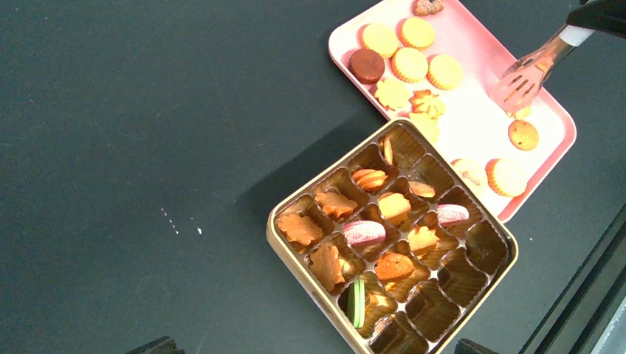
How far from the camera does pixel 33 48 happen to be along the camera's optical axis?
32.5cm

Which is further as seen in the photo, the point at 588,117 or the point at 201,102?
the point at 588,117

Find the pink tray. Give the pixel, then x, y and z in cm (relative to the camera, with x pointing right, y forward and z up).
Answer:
(465, 117), at (18.9, 40.3, 7.8)

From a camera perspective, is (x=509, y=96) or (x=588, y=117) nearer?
(x=509, y=96)

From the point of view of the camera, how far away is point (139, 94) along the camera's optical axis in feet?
1.09

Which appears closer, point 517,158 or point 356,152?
point 356,152

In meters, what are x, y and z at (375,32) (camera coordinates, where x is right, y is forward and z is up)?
(0.075, 0.401, 0.185)

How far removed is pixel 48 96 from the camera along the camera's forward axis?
31.4cm

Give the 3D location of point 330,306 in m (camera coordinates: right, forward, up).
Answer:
(0.012, 0.257, -0.101)

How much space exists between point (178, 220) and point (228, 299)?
88mm

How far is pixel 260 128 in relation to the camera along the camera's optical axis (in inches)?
13.69

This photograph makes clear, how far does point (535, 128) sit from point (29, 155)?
57.1cm

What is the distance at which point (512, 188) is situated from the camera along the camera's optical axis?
0.38 metres

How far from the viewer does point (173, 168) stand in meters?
0.32

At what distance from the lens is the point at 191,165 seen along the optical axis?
322 millimetres

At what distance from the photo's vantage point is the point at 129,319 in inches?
10.82

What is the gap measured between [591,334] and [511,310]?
10.1 centimetres

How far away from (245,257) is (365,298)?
0.12 metres
